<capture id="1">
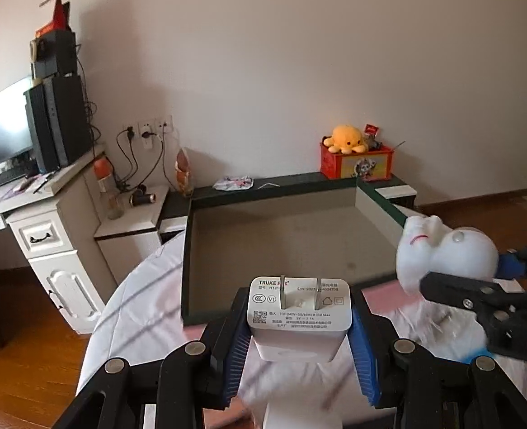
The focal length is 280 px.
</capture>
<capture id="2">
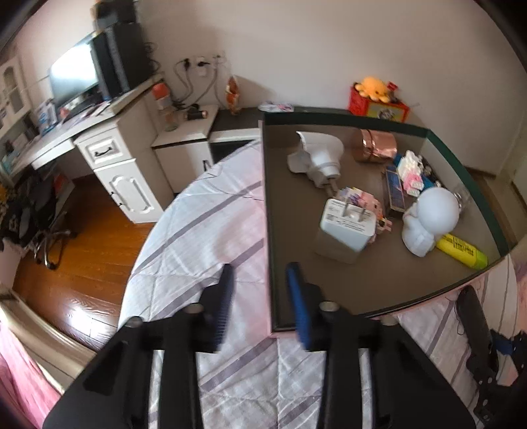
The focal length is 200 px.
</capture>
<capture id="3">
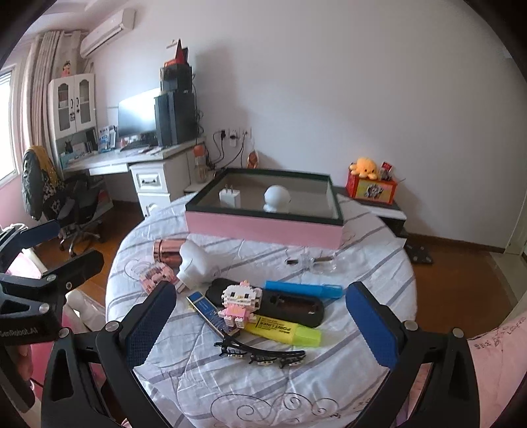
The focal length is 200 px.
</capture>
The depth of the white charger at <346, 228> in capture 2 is 13.2 centimetres.
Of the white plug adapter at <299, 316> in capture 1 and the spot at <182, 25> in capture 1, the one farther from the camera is the spot at <182, 25> in capture 1.
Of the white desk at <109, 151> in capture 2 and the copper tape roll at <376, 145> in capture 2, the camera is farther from the white desk.
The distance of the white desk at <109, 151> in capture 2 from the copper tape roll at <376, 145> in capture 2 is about 93.9 centimetres.
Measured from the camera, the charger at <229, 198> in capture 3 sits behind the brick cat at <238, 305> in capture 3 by 19.1 centimetres.
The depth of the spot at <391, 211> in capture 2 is 18.1 centimetres.
